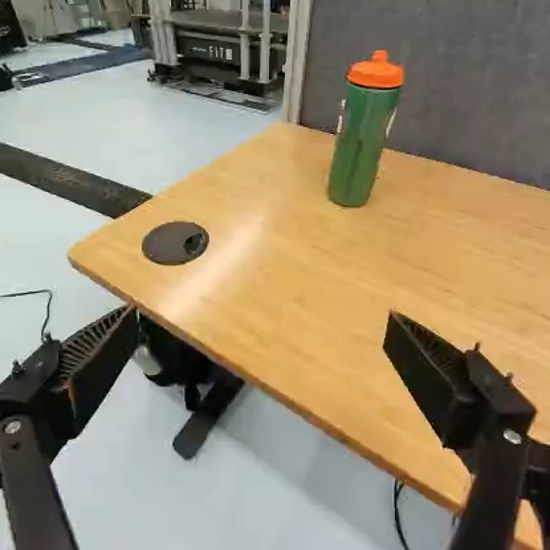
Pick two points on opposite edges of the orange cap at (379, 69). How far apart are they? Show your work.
Physical size ≈ 6.6 cm
Opposite edges: (350, 69), (402, 69)
Size in the image = 402 - 350 = 52 px
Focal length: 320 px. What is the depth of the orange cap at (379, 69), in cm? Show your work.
Depth = focal length × physical size / size in the image = 320 × 6.6 / 52 = 40.6 cm
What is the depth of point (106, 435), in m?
0.880
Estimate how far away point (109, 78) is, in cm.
345.4
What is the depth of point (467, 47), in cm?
56.7
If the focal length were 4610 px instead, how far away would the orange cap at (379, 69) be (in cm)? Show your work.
Depth = focal length × physical size / size in the image = 4610 × 6.6 / 52 = 585.1 cm
